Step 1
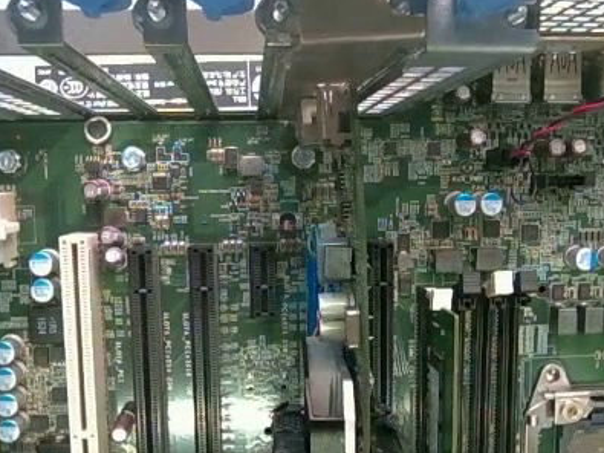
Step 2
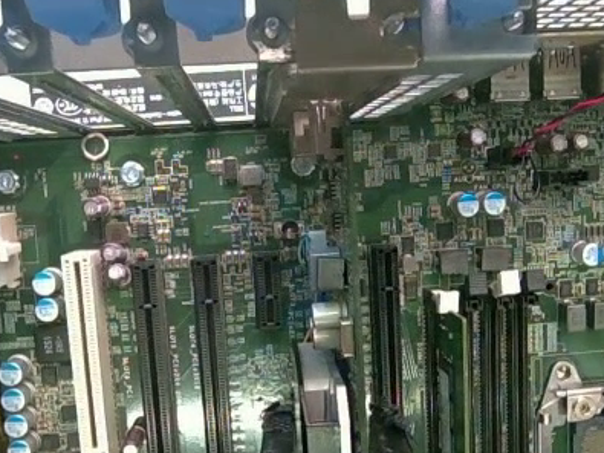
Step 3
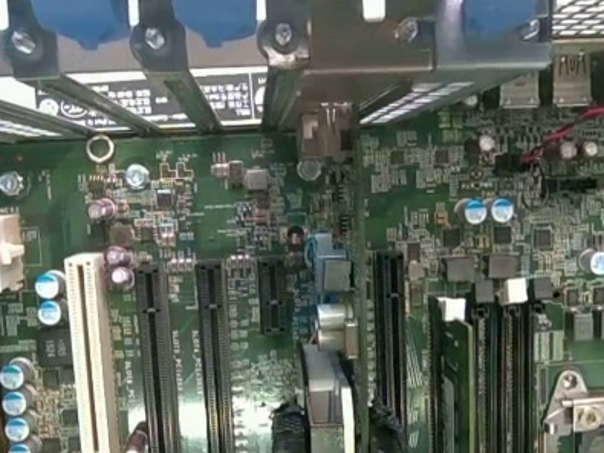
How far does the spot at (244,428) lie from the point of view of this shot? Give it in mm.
212 millimeters
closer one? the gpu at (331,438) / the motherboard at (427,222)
The gpu
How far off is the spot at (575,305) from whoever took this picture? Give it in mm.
218 millimeters
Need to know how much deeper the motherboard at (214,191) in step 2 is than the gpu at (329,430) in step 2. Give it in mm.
63 millimeters
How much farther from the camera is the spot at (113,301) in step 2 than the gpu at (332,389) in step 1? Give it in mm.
66 millimeters
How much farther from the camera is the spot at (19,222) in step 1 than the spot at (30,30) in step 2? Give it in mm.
109 millimeters
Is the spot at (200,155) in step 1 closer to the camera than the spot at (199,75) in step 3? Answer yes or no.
No
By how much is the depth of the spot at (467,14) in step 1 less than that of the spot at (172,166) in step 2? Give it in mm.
106 millimeters
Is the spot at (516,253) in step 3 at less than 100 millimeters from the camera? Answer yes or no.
No
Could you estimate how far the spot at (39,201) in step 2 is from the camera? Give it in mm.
203 millimeters
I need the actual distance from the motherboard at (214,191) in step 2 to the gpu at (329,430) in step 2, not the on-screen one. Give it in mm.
95 millimeters
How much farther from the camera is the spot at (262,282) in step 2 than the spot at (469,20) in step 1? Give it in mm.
105 millimeters
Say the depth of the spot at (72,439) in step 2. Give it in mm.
209 millimeters
